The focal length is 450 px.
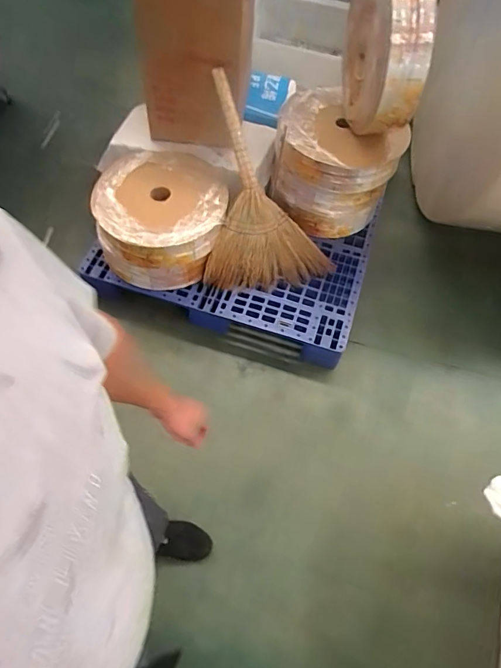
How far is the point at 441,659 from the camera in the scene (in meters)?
1.275

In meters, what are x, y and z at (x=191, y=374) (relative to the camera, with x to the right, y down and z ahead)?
(-0.233, 0.160, 1.767)

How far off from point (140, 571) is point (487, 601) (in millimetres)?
1414

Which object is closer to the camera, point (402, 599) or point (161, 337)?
point (402, 599)

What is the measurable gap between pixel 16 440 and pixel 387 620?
1.450 metres

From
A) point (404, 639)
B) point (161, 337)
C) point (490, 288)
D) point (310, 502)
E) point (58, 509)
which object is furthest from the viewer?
point (490, 288)

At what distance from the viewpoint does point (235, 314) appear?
5.675 ft

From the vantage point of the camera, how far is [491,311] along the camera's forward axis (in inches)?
78.66

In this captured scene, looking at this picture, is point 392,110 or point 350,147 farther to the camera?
point 350,147

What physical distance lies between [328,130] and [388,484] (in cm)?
134.6

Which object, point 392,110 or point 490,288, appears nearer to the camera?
point 392,110

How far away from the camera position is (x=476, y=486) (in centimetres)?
158.3

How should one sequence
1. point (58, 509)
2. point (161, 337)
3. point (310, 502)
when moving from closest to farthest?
point (58, 509)
point (310, 502)
point (161, 337)

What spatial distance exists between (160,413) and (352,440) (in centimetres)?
109.3

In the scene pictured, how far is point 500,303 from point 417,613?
4.343 feet

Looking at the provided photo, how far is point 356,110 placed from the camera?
1.605 meters

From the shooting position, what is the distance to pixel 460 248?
2151 mm

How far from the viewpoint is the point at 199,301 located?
174.8cm

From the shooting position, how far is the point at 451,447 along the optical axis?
5.447 feet

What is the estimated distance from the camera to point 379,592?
140.0 centimetres

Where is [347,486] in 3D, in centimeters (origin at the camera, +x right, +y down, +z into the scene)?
(34.5, 54.5, 160.1)

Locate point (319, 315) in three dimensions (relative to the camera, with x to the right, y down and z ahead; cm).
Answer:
(26.8, -7.1, 173.6)

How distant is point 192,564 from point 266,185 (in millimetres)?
1442
